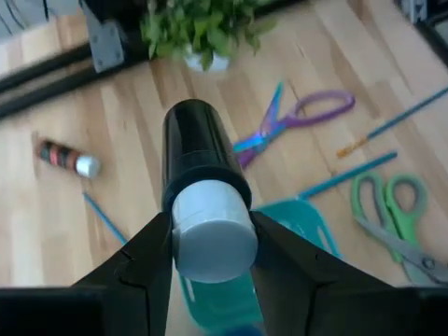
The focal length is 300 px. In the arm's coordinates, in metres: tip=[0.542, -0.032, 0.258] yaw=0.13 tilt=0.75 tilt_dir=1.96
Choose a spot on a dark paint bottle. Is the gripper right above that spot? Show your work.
Dark paint bottle: pixel (200, 182)
Where the gripper would land: (211, 223)
Offset right in the image ~ -0.002 m
Offset up in the image ~ 0.011 m
Image right, in the arm's axes = (cos(yaw), sin(yaw)) = (cos(0.13), sin(0.13)) = (0.992, 0.130)
Image up, in the arm's axes = (-sin(yaw), cos(yaw)) = (-0.130, 0.992)
Move = offset right * image right + offset up * image up = -0.002 * (0.992, 0.130) + 0.011 * (-0.130, 0.992) = (-0.003, 0.011) m
Goal = tip + move = (0.542, -0.032) + (-0.003, 0.011) = (0.539, -0.021) m
Distance to move = sqrt((-0.003)**2 + 0.011**2) = 0.011 m
Lined up (within 0.02 m)? 0.011 < 0.02, so yes
